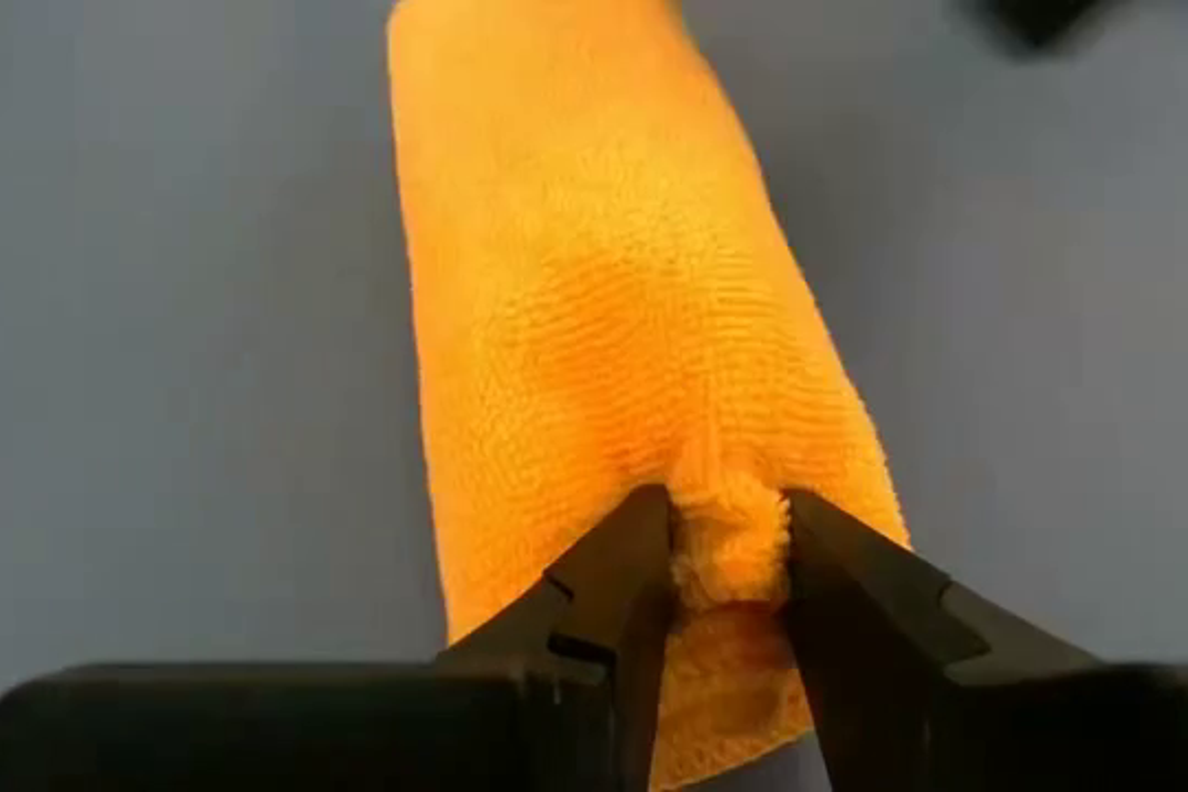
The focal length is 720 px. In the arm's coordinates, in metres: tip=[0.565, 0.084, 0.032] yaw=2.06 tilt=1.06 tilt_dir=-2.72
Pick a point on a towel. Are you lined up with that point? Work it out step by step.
Towel: pixel (614, 331)
Where the gripper would land if lowered straight down: (715, 520)
Gap right in the picture ~ -0.016 m
Gap up in the picture ~ 0.029 m
Picture right, in the arm's axes = (cos(yaw), sin(yaw)) = (cos(2.06), sin(2.06)) = (-0.470, 0.883)
Picture up, in the arm's axes = (-sin(yaw), cos(yaw)) = (-0.883, -0.470)
Move = gap right * picture right + gap up * picture up = -0.016 * (-0.470, 0.883) + 0.029 * (-0.883, -0.470) = (-0.018, -0.028) m
Goal = tip + move = (0.565, 0.084) + (-0.018, -0.028) = (0.547, 0.056) m
Distance to move = sqrt((-0.018)**2 + (-0.028)**2) = 0.033 m
Lined up (within 0.02 m)? 0.033 >= 0.02, so no
